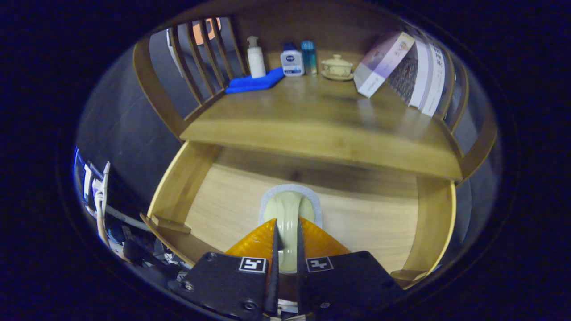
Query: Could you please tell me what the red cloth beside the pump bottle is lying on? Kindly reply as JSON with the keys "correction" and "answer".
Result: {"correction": "The item beside the pump bottle is blue, not red.", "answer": "It is lying on the wooden tabletop."}
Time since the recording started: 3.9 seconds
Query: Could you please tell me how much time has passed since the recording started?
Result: 3.9 seconds have passed since the recording started.
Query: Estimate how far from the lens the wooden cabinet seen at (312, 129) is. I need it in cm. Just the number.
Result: 18.9
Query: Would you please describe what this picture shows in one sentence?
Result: A gripper with orange fingers reaches toward a pale object in an open wooden drawer, below a tabletop holding bottles, a blue item, a small lidded dish and some boxes.
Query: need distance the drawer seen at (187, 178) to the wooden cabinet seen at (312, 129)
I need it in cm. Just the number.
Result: 29.2
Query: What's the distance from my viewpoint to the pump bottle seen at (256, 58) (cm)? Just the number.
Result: 30.3
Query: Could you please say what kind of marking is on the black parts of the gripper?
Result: They carry square black-and-white markers.
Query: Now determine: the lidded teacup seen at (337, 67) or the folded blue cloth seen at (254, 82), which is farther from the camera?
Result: folded blue cloth
